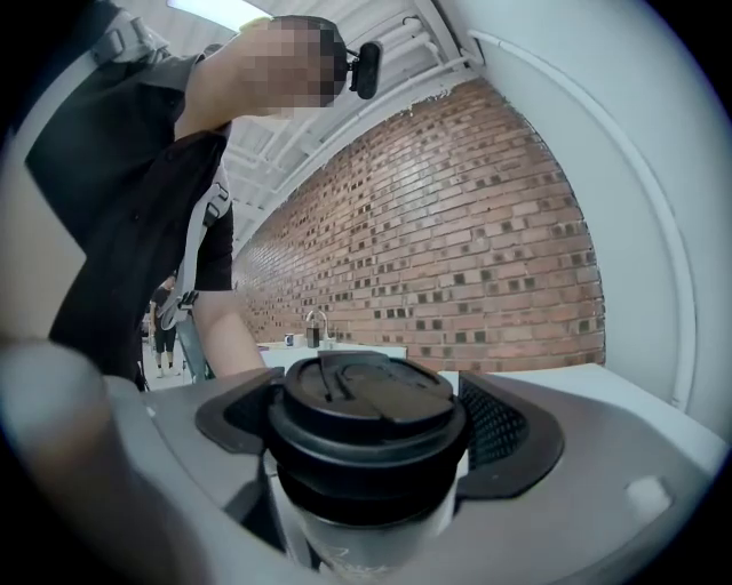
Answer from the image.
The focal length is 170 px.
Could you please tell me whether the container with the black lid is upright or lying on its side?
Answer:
The container is upright.
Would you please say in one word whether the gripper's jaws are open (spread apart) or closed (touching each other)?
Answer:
Open
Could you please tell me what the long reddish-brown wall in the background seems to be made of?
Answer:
Bricks and mortar
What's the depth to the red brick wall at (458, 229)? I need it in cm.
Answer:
Looks like 69.4 centimetres.
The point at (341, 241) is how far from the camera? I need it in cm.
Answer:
Maybe 114.6 centimetres.
